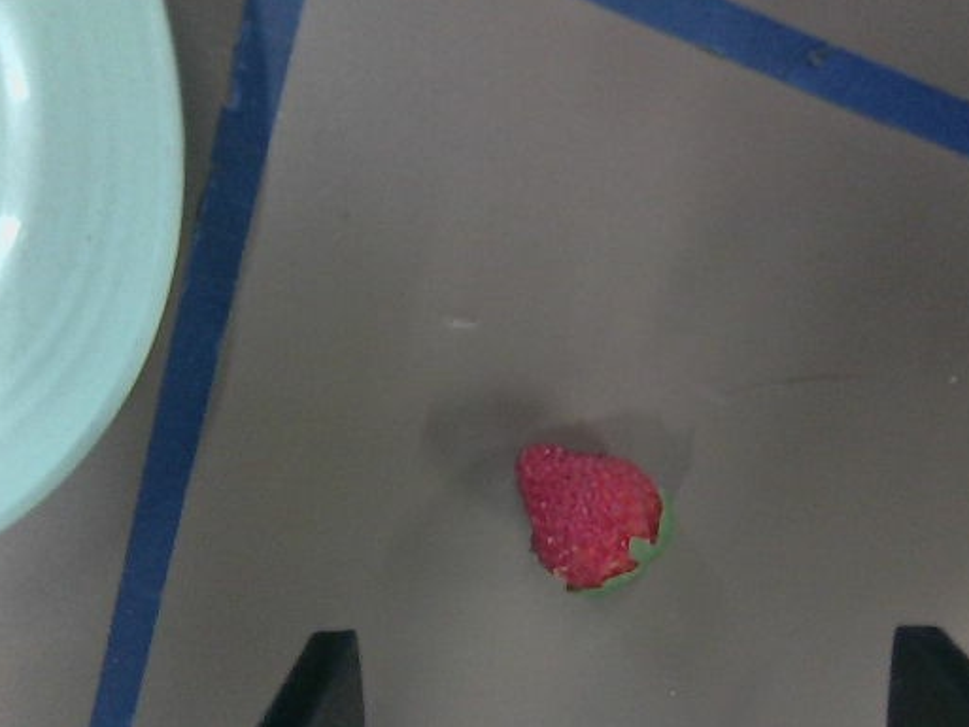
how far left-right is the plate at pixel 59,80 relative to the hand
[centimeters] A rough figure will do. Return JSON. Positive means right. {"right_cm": -10}
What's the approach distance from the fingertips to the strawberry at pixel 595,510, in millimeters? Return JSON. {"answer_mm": 39}
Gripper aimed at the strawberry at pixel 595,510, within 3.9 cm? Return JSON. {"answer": true}
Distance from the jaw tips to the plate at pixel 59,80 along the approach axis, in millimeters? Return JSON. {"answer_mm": 12}
